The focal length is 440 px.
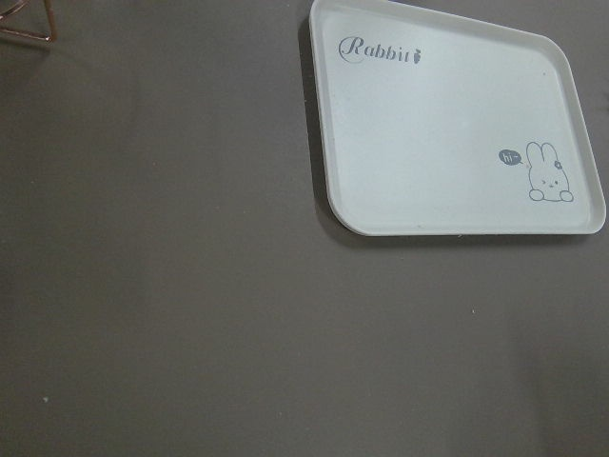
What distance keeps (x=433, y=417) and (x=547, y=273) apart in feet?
0.59

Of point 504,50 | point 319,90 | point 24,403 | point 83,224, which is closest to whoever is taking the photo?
point 24,403

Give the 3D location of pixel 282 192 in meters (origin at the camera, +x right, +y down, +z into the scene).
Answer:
(-0.017, -0.029, 0.333)

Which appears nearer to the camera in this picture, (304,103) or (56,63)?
(56,63)

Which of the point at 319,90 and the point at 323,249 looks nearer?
the point at 323,249

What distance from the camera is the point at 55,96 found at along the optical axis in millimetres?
291

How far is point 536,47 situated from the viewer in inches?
18.97

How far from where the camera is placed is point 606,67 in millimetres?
528

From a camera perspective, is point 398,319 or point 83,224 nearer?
point 83,224

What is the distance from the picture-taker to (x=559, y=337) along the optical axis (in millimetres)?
396

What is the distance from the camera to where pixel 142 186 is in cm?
29.7

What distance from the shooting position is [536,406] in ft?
1.21

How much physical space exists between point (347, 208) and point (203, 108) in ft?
0.44

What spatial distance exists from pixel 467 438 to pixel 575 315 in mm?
166

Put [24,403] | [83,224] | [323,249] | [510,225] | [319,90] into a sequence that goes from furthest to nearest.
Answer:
[510,225], [319,90], [323,249], [83,224], [24,403]

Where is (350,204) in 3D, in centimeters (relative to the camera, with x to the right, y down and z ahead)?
(3.6, -2.1, 35.0)

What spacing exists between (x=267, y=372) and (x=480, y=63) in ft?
1.19

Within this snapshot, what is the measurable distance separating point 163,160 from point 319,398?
19.6cm

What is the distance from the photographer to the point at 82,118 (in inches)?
11.56

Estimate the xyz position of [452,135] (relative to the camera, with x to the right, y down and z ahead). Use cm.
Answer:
(13.6, -8.8, 40.8)

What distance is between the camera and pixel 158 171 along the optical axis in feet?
0.99

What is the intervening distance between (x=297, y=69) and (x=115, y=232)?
19.5 centimetres

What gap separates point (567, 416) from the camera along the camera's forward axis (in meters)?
0.38
